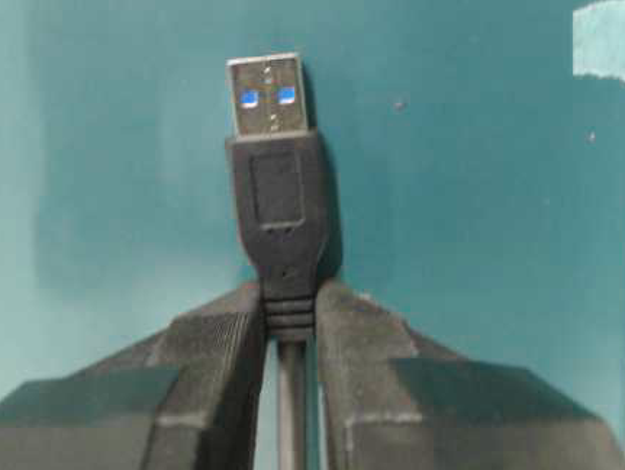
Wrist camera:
Question: What's the distance between the surface at x=503, y=44 and the surface at x=206, y=208? A rough figure will do.
Answer: 6 cm

Question: what is distance between the surface at x=509, y=260 and the teal table at x=73, y=135
A rough figure will do.
Answer: 8 cm

Question: the camera and the teal table at x=73, y=135 less than 7 cm apart? Answer yes or no.
Answer: No

